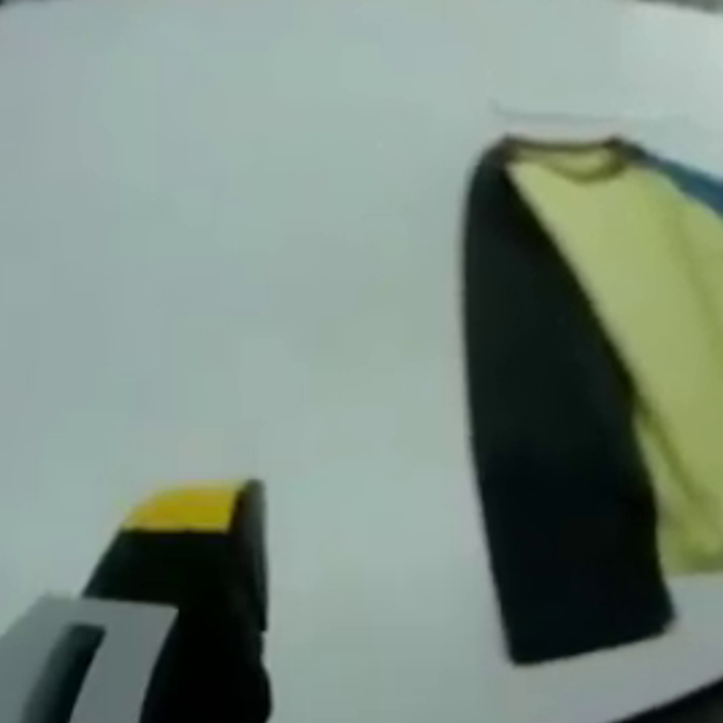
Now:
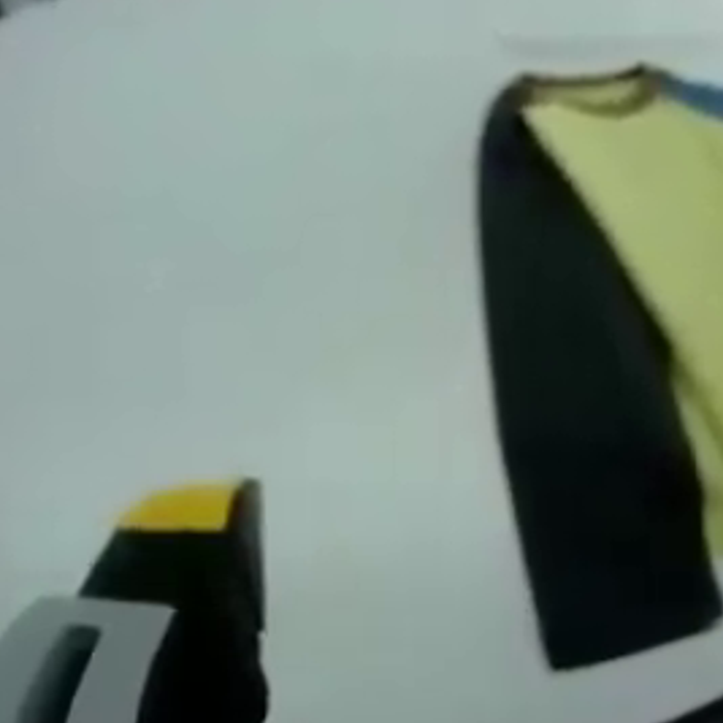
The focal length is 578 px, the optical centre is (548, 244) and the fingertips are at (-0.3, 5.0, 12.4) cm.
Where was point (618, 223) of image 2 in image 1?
[592, 276]
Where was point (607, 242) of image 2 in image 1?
[582, 292]
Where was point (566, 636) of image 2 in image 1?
[528, 634]
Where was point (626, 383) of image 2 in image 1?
[593, 415]
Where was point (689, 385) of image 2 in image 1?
[649, 420]
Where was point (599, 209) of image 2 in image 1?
[575, 262]
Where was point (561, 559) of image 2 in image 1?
[527, 563]
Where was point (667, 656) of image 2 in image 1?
[623, 656]
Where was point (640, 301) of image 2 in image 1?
[609, 346]
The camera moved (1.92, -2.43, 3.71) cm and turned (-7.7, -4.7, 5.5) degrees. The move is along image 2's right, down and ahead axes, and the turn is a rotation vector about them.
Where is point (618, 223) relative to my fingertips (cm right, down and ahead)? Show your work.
In image 1: (592, 276)
Lens distortion: small
With the camera's turn undone = (592, 276) rotated by (7.7, 4.7, -5.5) degrees = (639, 191)
Parallax in y = 191 - 223 = -32 px
Pixels from centre = 191 - 244 = -53 px
Depth = (focal length * move down - pixels from centre * move ahead) / parallax = (578 * (-2.43) - (-53) * 3.71) / (-32) = (-1404.54 - (-196.63)) / (-32) = -1207.91 / (-32) = 37.7 cm
Right of the camera = (x - centre x) * depth / focal length = (618 - 548) * 37.7 / 578 = 4.6 cm
Down from the camera = (y - centre y) * depth / focal length = (223 - 244) * 37.7 / 578 = -1.4 cm
Offset = (right, down, depth) - fingertips = (4.6, -1.4, 37.7) - (-0.3, 5.0, 12.4) = (4.9, -6.4, 25.3) cm
Is that point where the fingertips would close? no
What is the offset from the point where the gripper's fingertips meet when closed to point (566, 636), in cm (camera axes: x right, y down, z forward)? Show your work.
In image 1: (528, 634)
Lens distortion: large, but it has little effect on this depth
With the camera's turn undone = (528, 634) rotated by (7.7, 4.7, -5.5) degrees = (606, 529)
Parallax in y = 529 - 636 = -107 px
Pixels from centre = 529 - 244 = 285 px
Depth = (focal length * move down - pixels from centre * move ahead) / parallax = (578 * (-2.43) - 285 * 3.71) / (-107) = (-1404.54 - 1057.35) / (-107) = -2461.89 / (-107) = 23.0 cm
Right of the camera ≈ 0.8 cm
Down from the camera ≈ 18.8 cm
Offset = (right, down, depth) - fingertips = (0.8, 18.8, 23.0) - (-0.3, 5.0, 12.4) = (1.1, 13.8, 10.6) cm
Is that point where the fingertips would close? no
